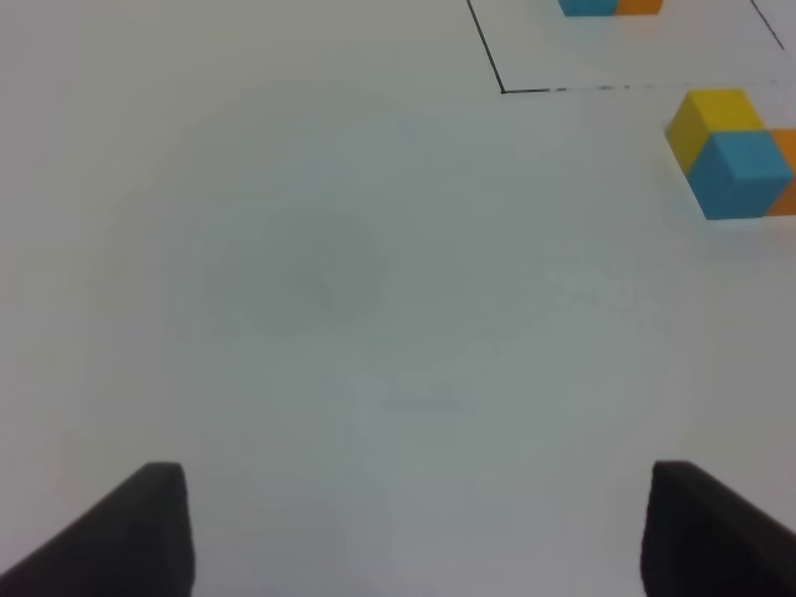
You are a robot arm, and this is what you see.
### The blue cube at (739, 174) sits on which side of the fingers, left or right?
right

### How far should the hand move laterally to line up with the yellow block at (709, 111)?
7.6 in right

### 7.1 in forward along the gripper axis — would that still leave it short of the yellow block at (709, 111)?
yes

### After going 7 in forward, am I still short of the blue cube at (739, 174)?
yes

